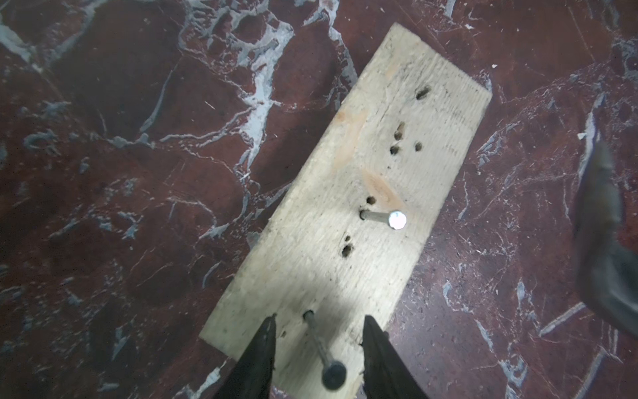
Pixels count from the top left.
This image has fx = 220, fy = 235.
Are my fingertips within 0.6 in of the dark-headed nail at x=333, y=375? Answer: no
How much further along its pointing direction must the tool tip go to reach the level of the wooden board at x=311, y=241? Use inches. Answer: 1.3 in
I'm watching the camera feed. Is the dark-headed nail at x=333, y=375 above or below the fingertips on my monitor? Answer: below
